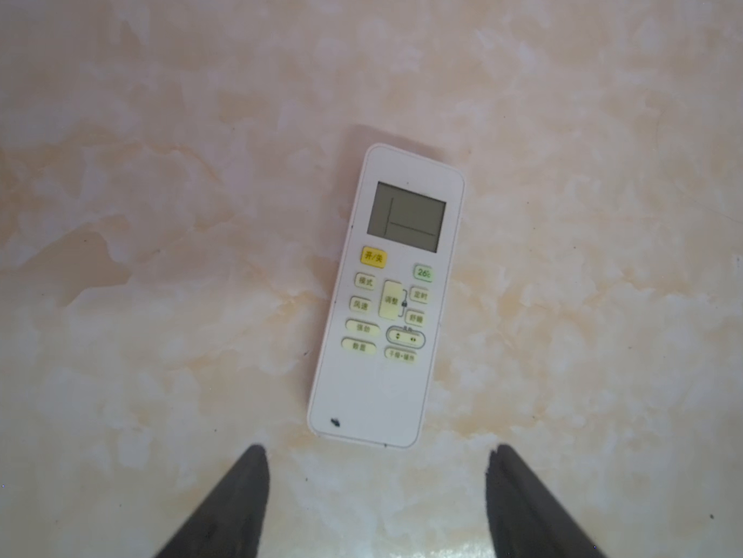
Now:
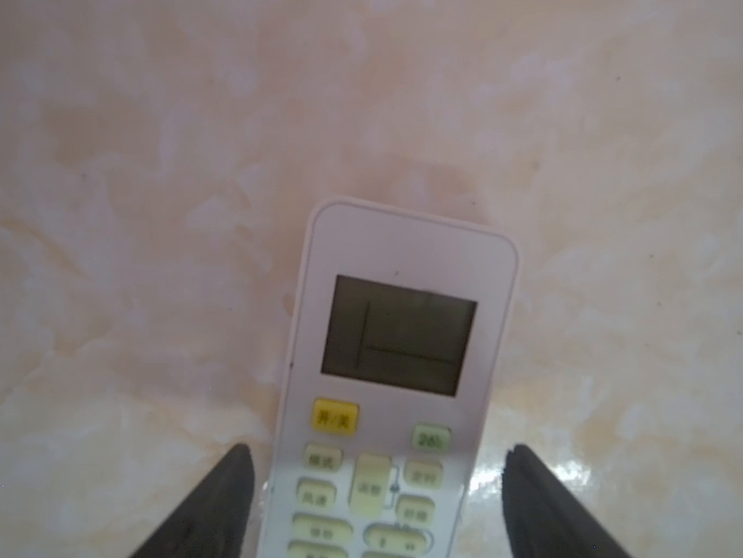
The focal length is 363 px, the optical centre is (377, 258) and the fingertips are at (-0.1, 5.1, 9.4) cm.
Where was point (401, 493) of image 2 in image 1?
[408, 307]
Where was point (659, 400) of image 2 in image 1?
[540, 283]
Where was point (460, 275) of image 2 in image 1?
[439, 188]
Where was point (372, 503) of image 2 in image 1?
[392, 309]
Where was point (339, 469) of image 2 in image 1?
[374, 288]
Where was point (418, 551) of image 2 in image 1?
[417, 343]
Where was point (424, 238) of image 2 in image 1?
[421, 168]
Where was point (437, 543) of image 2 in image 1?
[427, 342]
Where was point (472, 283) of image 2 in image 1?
[444, 192]
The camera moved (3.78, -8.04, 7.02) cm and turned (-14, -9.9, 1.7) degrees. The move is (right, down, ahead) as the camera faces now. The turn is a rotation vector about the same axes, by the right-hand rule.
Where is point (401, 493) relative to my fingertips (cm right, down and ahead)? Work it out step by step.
Match in image 1: (408, 307)
Lens distortion: small
Corrected for the turn = (408, 307) rotated by (14, 9.9, -1.7) degrees = (473, 216)
Parallax in y = 216 − 493 = -277 px
Pixels from centre = 216 − 258 = -42 px
Depth = (focal length × move down − pixels from centre × move ahead) / parallax = (363 × (-8.04) − (-42) × 7.02) / (-277) = (-2918.52 − (-294.84)) / (-277) = -2623.68 / (-277) = 9.5 cm
Right of the camera ≈ 0.6 cm
Down from the camera ≈ 5.7 cm
Offset = (right, down, depth) − fingertips = (0.6, 5.7, 9.5) − (-0.1, 5.1, 9.4) = (0.7, 0.6, 0.1) cm
Between the fingers? yes
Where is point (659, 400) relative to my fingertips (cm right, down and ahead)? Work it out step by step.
Match in image 1: (540, 283)
Lens distortion: small
Corrected for the turn = (540, 283) rotated by (14, 9.9, -1.7) degrees = (626, 185)
Parallax in y = 185 − 400 = -215 px
Pixels from centre = 185 − 258 = -73 px
Depth = (focal length × move down − pixels from centre × move ahead) / parallax = (363 × (-8.04) − (-73) × 7.02) / (-215) = (-2918.52 − (-512.46)) / (-215) = -2406.06 / (-215) = 11.2 cm
Right of the camera ≈ 8.7 cm
Down from the camera ≈ 4.1 cm
Offset = (right, down, depth) − fingertips = (8.7, 4.1, 11.2) − (-0.1, 5.1, 9.4) = (8.8, -1.0, 1.8) cm
Between the fingers? no
